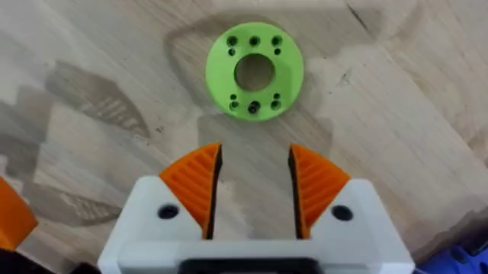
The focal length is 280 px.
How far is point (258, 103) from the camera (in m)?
0.260
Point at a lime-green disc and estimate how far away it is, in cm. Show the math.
Position in the image: (255, 37)
Edges: (254, 22), (254, 120)
Size in the image = 120 - 22 = 98 px
Physical size ≈ 8.7 cm
Distance from the camera = focal length * physical size / size in the image = 280 * 8.7 / 98 = 24.9 cm
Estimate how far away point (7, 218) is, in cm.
12.8
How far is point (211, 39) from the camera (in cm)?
25.5
